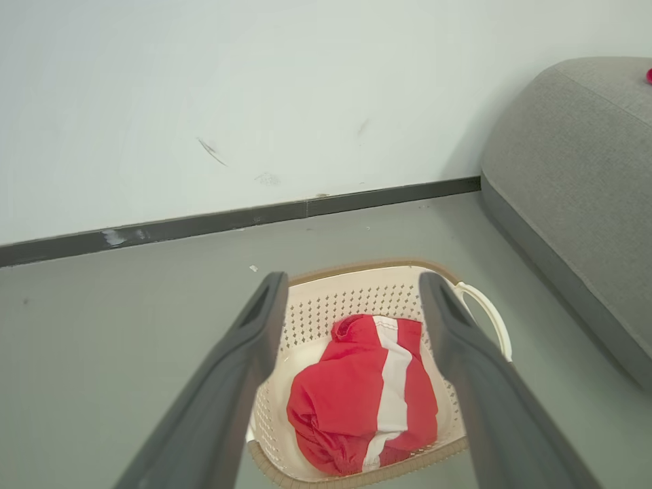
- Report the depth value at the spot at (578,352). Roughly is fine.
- 52 cm.
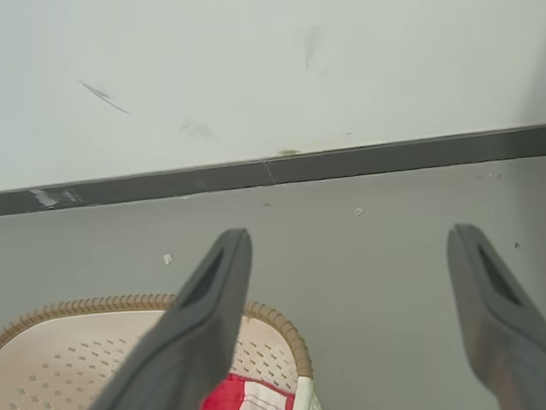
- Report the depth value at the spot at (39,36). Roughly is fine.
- 54 cm.
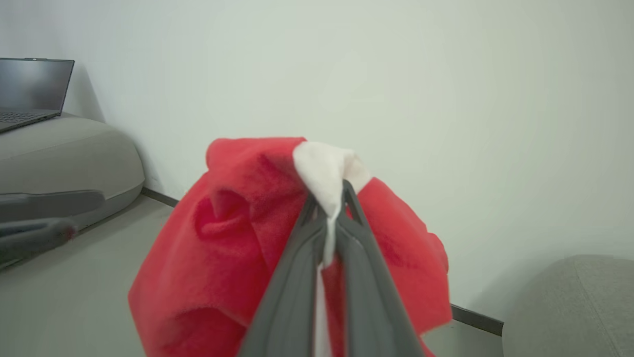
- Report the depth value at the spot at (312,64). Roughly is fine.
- 55 cm.
